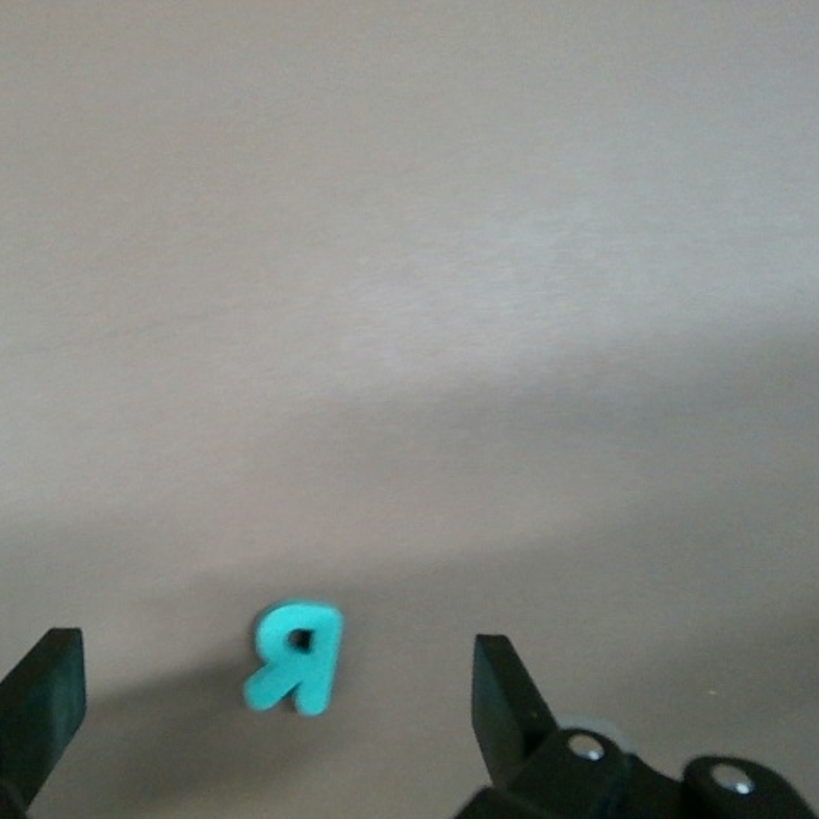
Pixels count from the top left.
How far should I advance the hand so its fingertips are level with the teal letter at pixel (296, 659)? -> 40 mm
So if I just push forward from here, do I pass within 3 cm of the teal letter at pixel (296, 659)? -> yep
